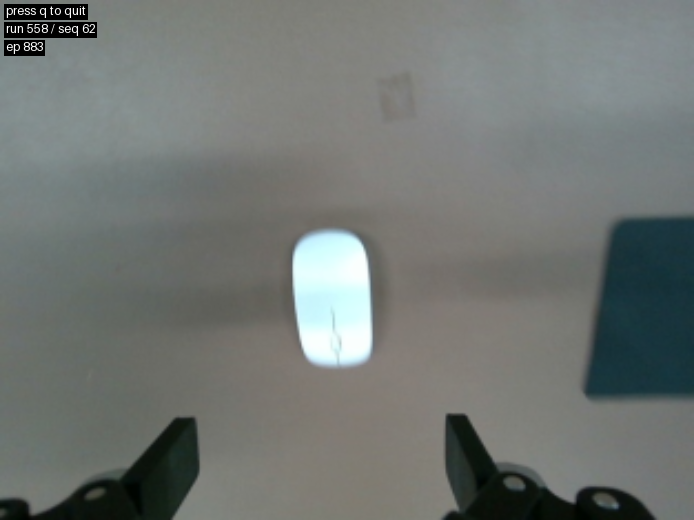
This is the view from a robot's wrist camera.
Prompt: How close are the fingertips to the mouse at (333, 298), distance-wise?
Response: 16.3 centimetres

